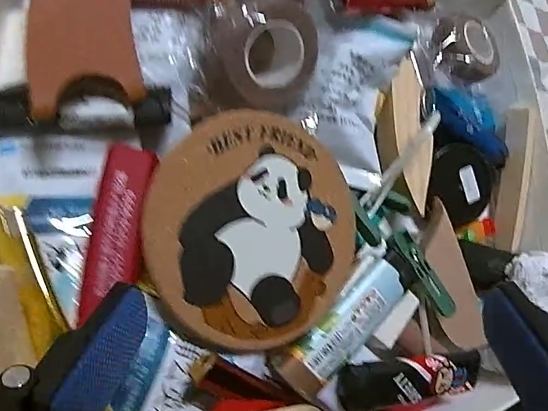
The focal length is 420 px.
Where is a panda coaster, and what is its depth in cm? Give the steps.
Location: (248, 213)
Edge pixels: (248, 110), (248, 350)
Apparent size = 350 - 110 = 240 px
Real size: about 9.7 cm
Distance from the camera = focal length * real size / apparent size = 420 * 9.7 / 240 = 17.0 cm
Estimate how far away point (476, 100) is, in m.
0.27
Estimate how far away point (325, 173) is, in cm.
18.8
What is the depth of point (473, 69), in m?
0.25
